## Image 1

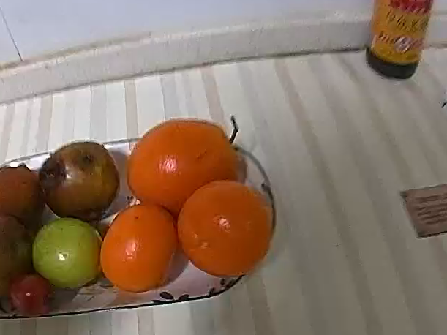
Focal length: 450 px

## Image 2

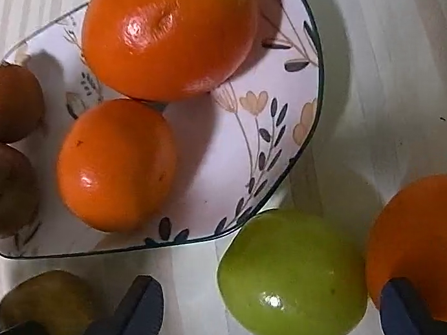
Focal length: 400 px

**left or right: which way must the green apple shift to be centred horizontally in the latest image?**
Left

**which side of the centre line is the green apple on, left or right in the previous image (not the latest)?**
Left

